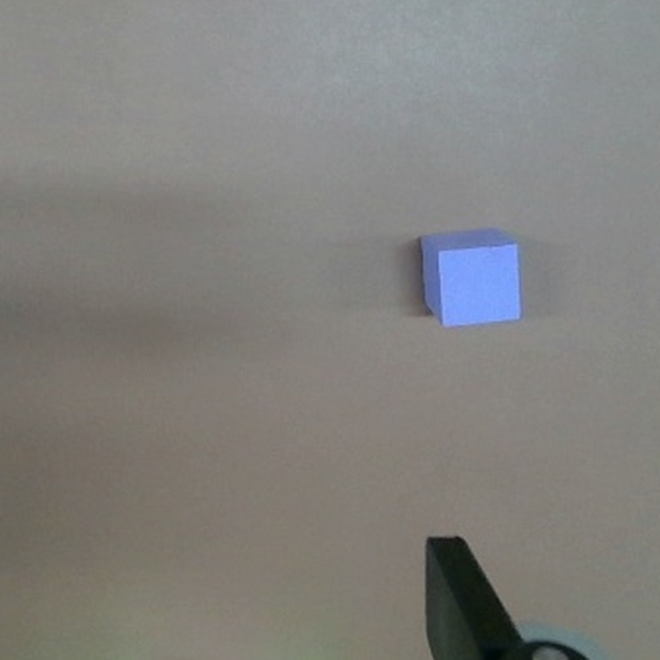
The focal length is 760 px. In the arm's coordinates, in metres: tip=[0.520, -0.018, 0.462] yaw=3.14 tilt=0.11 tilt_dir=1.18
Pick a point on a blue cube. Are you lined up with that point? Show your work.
Blue cube: at (471, 265)
Where the gripper would land: (259, 222)
Offset right in the picture ≈ 0.159 m
Offset up in the picture ≈ -0.026 m
Picture right, in the arm's axes = (cos(yaw), sin(yaw)) = (cos(3.14), sin(3.14)) = (-1.000, 0.002)
Picture up, in the arm's axes = (-sin(yaw), cos(yaw)) = (-0.002, -1.000)
Move = offset right · picture right + offset up · picture up = 0.159 · (-1.000, 0.002) + (-0.026) · (-0.002, -1.000) = (-0.159, 0.026) m
Goal = tip + move = (0.520, -0.018) + (-0.159, 0.026) = (0.361, 0.008) m
Length of the move = √((-0.159)² + 0.026²) = 0.161 m
Lined up (within 0.02 m)? 0.161 ≥ 0.02, so no
